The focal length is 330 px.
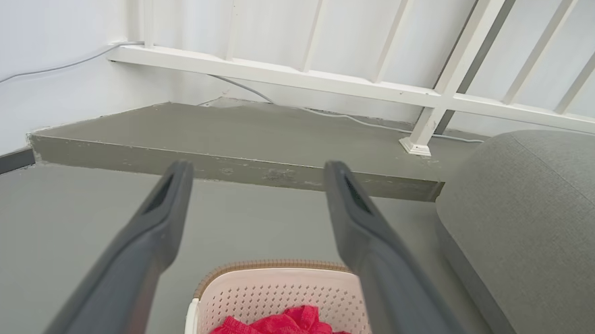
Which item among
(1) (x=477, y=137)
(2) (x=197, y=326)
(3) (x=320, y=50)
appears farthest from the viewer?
(1) (x=477, y=137)

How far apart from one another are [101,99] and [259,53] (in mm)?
486

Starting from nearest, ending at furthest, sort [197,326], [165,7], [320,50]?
[197,326] → [165,7] → [320,50]

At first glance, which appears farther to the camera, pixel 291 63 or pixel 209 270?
pixel 291 63

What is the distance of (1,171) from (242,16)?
0.725 metres

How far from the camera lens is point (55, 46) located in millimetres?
575

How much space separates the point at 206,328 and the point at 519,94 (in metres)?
0.980

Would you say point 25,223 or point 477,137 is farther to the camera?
point 477,137

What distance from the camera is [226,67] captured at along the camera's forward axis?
753 millimetres

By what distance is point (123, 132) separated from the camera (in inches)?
28.62

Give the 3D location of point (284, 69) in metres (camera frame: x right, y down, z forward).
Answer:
(-0.032, -0.241, 0.797)

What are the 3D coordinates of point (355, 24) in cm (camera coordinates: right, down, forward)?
(17.3, -42.8, 99.6)

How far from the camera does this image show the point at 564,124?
1.024 m

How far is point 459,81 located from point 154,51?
759mm

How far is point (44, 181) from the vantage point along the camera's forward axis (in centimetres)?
63.3

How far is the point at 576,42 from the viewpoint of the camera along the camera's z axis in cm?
99.6

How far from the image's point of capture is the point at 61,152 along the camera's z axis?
2.192ft

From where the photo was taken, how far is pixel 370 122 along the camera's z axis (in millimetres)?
1104

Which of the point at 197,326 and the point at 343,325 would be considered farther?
the point at 343,325

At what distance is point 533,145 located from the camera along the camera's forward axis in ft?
1.960

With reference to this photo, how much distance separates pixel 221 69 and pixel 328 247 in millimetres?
471

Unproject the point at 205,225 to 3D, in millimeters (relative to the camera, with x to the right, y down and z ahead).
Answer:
(-191, 121, 668)

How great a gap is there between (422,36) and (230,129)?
2.177ft
